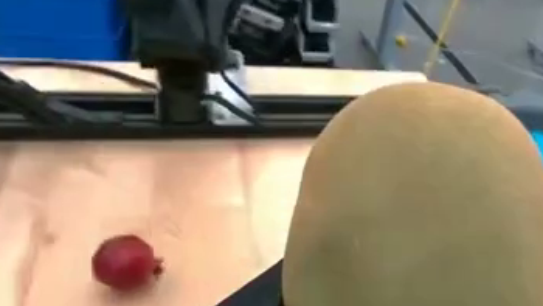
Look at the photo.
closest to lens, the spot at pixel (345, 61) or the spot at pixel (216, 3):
the spot at pixel (216, 3)
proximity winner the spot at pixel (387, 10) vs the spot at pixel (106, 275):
the spot at pixel (106, 275)
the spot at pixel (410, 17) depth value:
343cm
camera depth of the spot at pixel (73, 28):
209cm
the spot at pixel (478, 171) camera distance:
7cm
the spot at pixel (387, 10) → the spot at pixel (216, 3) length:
243cm
